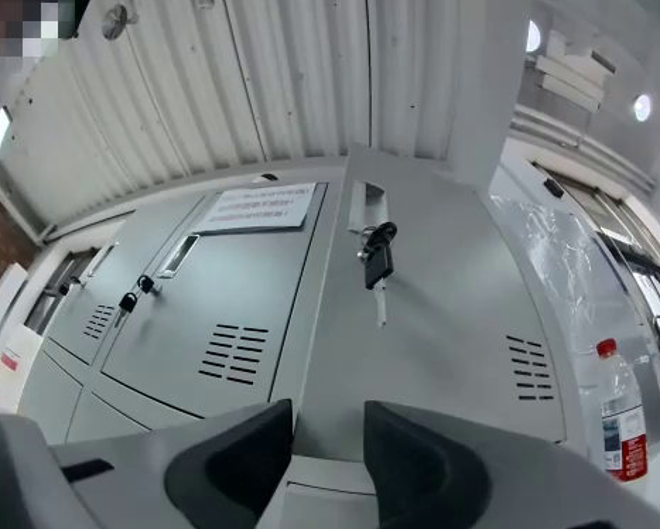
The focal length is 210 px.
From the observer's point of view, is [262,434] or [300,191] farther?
[300,191]

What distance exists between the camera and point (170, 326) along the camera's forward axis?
8.79 inches

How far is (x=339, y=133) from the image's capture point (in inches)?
51.88

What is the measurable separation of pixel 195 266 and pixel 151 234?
0.719 feet

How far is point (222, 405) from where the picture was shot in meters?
0.157

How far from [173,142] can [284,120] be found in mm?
922

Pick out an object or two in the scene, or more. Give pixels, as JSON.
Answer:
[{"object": "door", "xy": [431, 297]}]

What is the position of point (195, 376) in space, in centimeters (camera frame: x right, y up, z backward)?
(-13.9, -11.2, -17.7)

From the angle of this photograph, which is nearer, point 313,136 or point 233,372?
point 233,372

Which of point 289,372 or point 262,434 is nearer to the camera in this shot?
point 262,434

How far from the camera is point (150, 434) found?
4.2 centimetres

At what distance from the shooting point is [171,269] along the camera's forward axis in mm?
296

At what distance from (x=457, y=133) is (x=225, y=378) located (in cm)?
155.7

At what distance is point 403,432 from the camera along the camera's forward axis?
6.2 cm

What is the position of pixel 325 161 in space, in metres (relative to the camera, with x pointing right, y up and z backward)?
(-0.025, 0.678, -1.374)

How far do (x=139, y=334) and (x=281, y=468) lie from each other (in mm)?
276

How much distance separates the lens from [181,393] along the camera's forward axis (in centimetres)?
16.5

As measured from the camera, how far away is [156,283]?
11.00 inches
